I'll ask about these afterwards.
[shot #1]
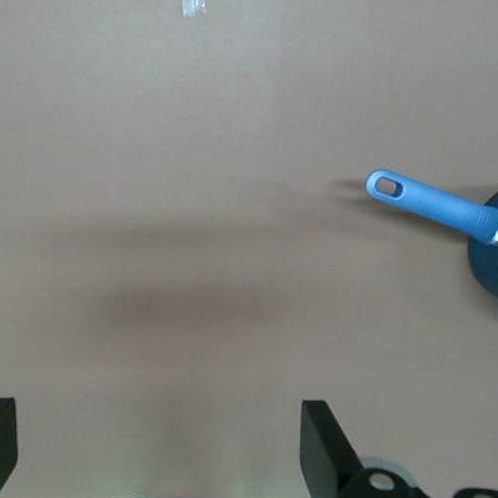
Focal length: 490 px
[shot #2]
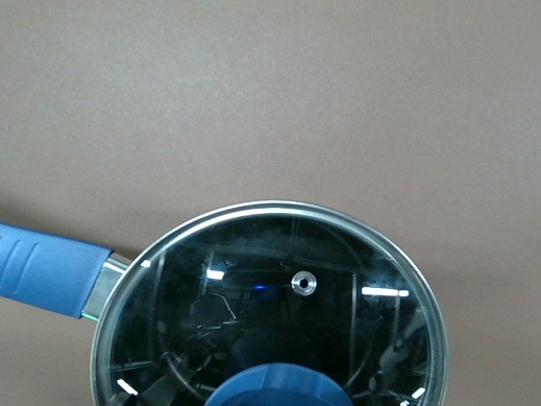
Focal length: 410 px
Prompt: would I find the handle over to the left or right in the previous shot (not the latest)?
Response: right

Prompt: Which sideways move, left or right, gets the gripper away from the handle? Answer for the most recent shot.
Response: right

